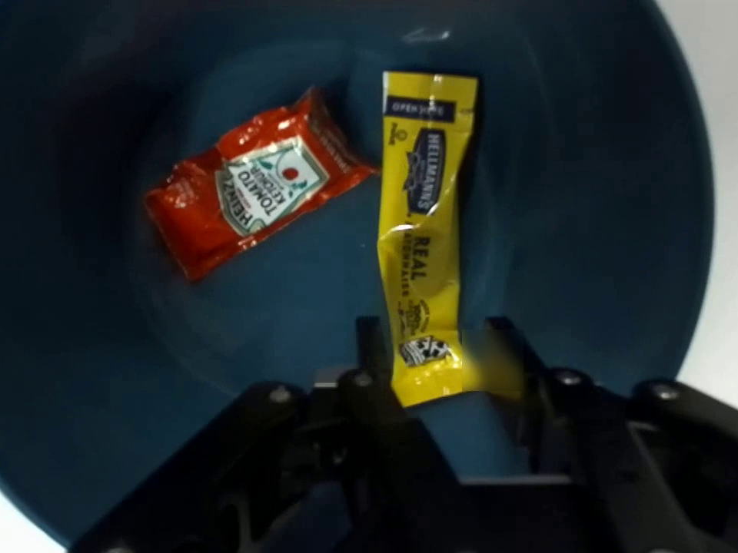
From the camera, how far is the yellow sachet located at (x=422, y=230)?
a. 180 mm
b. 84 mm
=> a.
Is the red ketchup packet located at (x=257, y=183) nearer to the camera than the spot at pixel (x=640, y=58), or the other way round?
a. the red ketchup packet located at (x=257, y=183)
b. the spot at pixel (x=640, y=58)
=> b.
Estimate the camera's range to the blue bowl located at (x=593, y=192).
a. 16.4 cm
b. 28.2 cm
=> a.
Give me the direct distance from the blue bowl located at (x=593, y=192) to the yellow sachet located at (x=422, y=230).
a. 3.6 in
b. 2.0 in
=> b.
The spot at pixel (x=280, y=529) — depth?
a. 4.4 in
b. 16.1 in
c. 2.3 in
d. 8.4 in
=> a.
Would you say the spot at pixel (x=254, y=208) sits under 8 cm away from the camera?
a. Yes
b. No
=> b.
